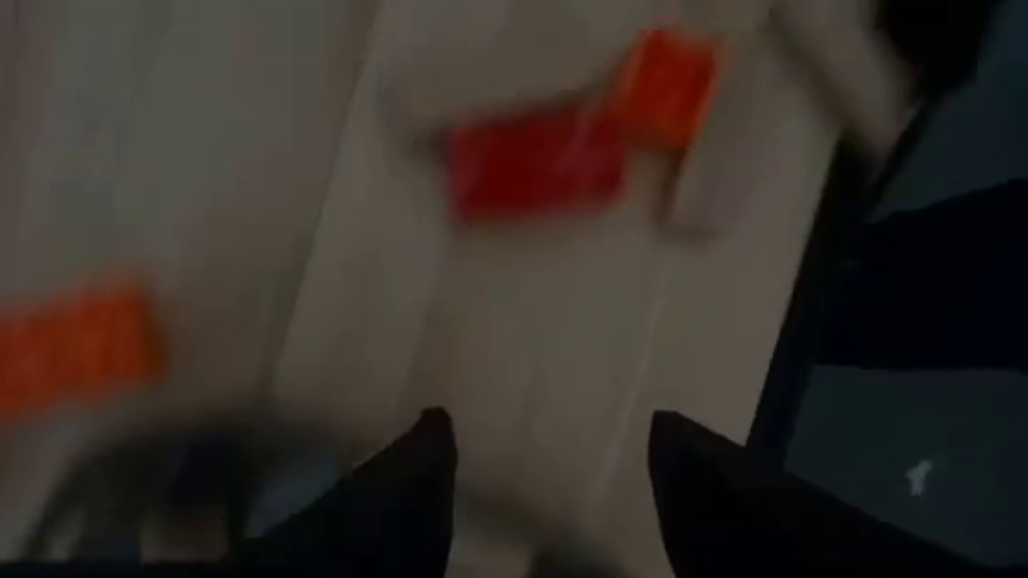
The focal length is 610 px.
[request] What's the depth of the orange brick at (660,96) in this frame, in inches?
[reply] Its depth is about 8.5 inches.
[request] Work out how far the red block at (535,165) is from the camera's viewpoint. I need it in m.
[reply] Approximately 0.209 metres.
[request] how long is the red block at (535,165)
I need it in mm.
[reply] Roughly 64 millimetres at its longest.
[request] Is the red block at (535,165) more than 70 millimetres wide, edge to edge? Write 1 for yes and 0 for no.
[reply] 0
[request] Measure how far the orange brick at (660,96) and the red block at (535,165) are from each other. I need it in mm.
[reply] About 53 millimetres.
